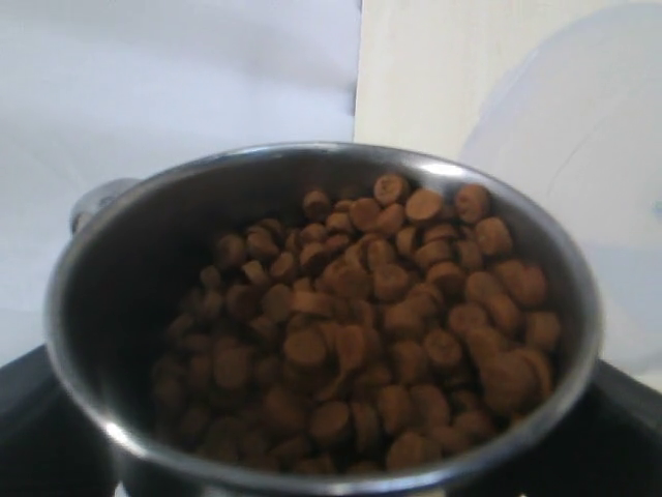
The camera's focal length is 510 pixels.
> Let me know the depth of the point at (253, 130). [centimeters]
From the lens, the point at (253, 130) is about 46.8 cm away.
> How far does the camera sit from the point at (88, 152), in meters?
The distance from the camera to the point at (88, 152) is 0.394 m.
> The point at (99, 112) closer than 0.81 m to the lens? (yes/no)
yes
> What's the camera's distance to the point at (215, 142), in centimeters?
Relative to the camera, the point at (215, 142) sits at a depth of 44.8 cm.
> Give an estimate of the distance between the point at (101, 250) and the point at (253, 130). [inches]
Between the point at (101, 250) and the point at (253, 130), the distance is 15.2 in.
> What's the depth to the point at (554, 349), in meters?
The camera is separated from the point at (554, 349) by 0.085 m.
